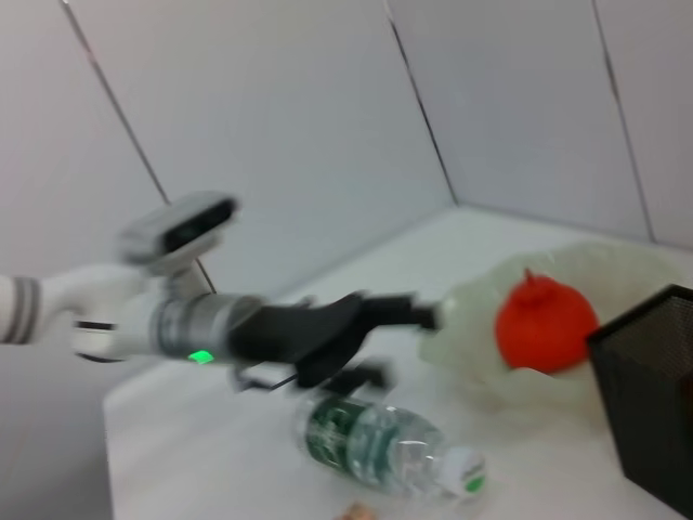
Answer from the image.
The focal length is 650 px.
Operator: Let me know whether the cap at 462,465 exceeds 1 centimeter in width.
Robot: yep
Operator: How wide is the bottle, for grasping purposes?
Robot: ~6.2 centimeters
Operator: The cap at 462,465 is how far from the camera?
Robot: ~43.9 centimeters
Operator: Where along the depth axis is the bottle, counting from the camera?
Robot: ~48.0 centimeters
